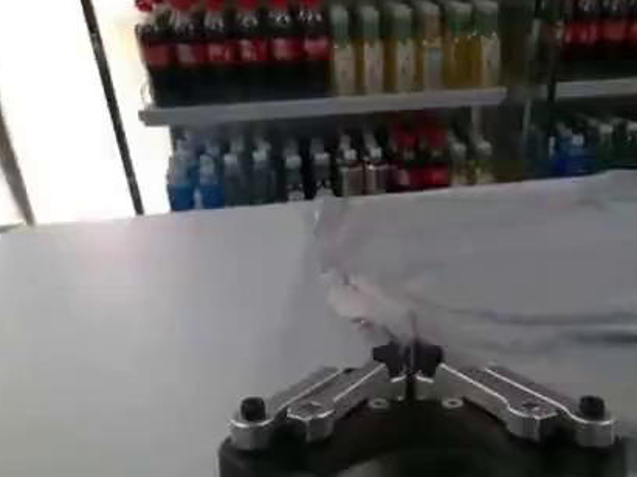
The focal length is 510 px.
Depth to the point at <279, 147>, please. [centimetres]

143.2 cm.

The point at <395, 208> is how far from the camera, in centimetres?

51.1 cm.

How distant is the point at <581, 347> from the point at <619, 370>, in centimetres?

2.5 cm.

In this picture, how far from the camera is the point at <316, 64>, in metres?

1.208 m.

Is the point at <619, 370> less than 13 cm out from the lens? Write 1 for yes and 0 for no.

0

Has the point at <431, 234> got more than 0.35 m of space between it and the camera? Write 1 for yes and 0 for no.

1

